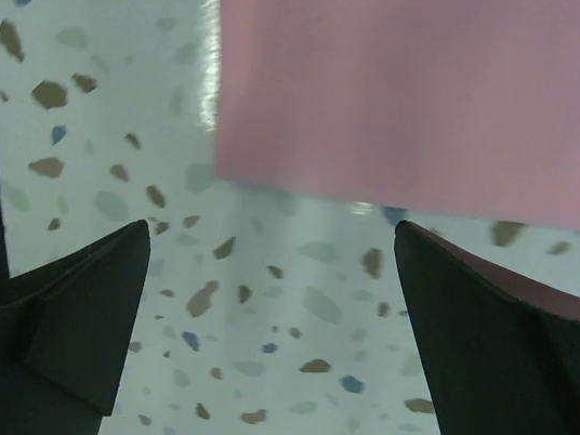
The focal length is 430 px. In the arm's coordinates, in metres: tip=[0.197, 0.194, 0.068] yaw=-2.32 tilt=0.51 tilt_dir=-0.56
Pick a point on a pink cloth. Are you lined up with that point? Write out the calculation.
Pink cloth: at (419, 61)
Spot straight below the gripper: (287, 165)
Gap right in the picture ≈ 0.059 m
Gap up in the picture ≈ 0.052 m
Picture right, in the arm's axes = (cos(yaw), sin(yaw)) = (cos(-2.32), sin(-2.32)) = (-0.681, -0.732)
Picture up, in the arm's axes = (-sin(yaw), cos(yaw)) = (0.732, -0.681)
Move = gap right * picture right + gap up * picture up = 0.059 * (-0.681, -0.732) + 0.052 * (0.732, -0.681) = (-0.002, -0.079) m
Target = tip + move = (0.197, 0.194) + (-0.002, -0.079) = (0.195, 0.115) m
Length of the move = sqrt((-0.002)^2 + (-0.079)^2) = 0.079 m
Lined up (within 0.02 m)? 0.079 >= 0.02, so no
